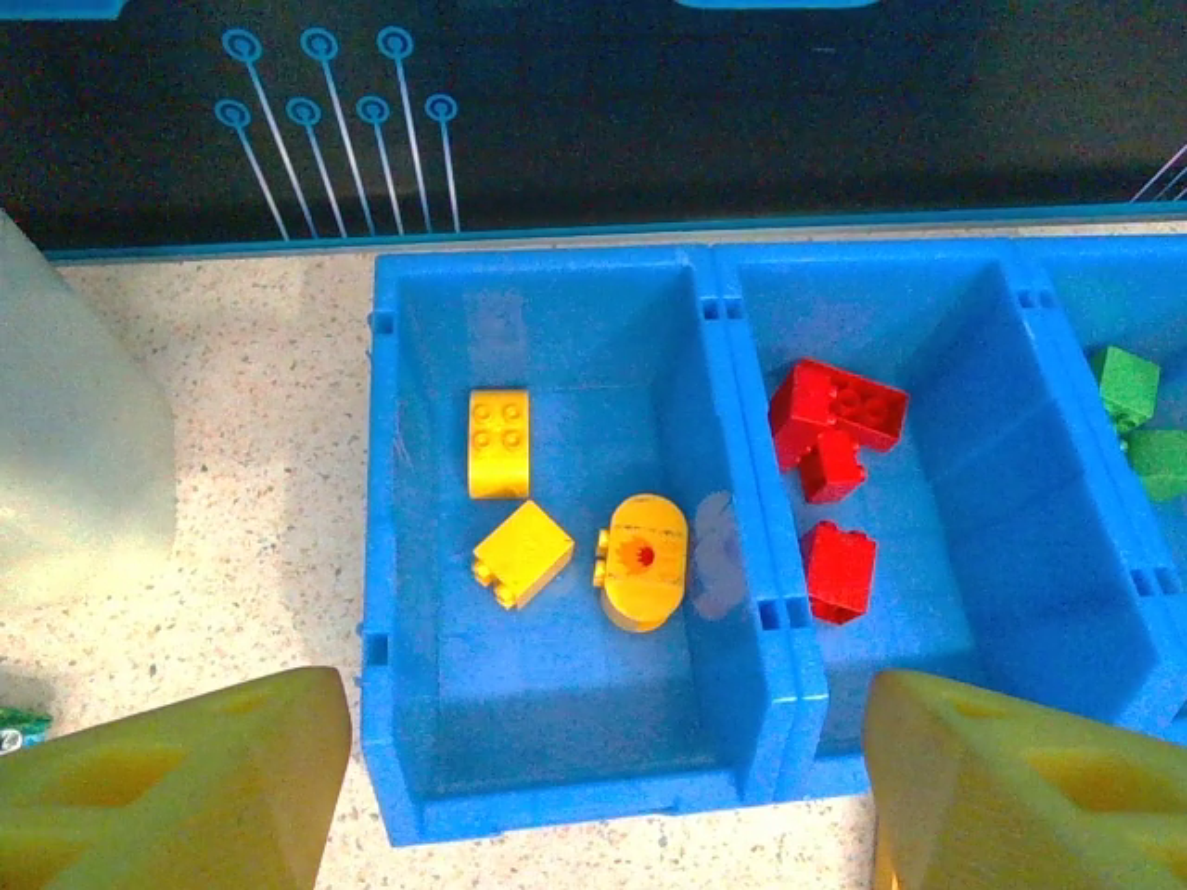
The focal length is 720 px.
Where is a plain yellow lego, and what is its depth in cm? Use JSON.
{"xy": [501, 431], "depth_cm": 38.7}
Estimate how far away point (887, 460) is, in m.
0.418
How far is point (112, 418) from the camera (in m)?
0.326
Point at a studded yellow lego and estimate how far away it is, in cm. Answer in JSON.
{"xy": [525, 551], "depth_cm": 34.8}
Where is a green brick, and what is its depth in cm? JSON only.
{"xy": [1126, 379], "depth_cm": 41.4}
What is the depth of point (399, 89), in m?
0.384
